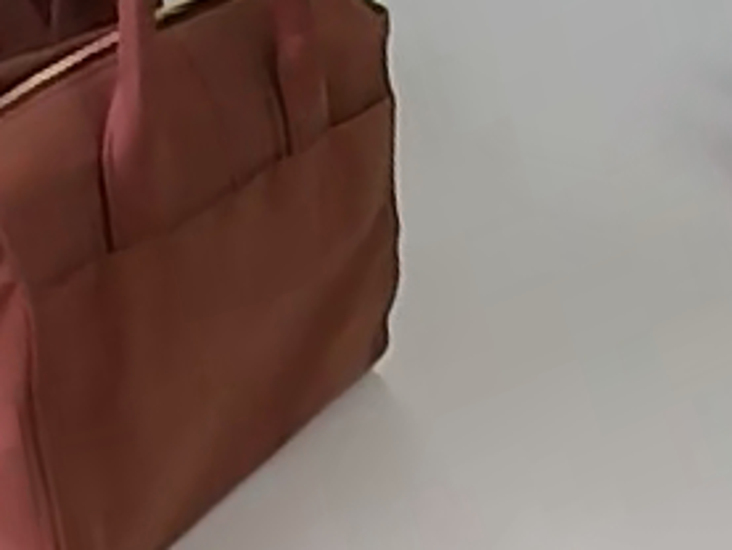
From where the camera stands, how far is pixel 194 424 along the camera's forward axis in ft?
1.851

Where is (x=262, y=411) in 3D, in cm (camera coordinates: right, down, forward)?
(-4.3, 5.7, 63.0)

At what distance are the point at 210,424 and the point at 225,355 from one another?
2.7cm

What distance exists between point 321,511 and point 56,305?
28.6 cm

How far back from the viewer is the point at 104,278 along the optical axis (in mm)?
508

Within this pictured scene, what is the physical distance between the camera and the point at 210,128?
1.807 ft

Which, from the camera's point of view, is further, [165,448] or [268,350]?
[268,350]

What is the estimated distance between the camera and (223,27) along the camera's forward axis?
0.589 m

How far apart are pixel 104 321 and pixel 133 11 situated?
0.111m

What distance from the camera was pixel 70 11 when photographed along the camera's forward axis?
0.672m

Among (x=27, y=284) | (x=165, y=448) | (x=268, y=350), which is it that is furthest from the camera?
(x=268, y=350)

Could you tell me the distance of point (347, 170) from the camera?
0.643m

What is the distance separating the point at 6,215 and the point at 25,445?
0.271 feet

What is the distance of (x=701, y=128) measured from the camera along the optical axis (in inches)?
41.24

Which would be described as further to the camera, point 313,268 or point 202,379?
point 313,268

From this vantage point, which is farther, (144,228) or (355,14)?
(355,14)

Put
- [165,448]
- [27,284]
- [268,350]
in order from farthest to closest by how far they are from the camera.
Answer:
[268,350] → [165,448] → [27,284]

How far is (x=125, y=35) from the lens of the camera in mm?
528

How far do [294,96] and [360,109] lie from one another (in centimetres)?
5.5

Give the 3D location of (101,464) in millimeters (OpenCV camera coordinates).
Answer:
(-93, 67, 530)

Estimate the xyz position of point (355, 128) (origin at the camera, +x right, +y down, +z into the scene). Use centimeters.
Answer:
(-0.5, -6.2, 64.1)

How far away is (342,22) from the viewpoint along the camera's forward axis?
609 millimetres

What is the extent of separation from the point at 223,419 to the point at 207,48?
0.146 m
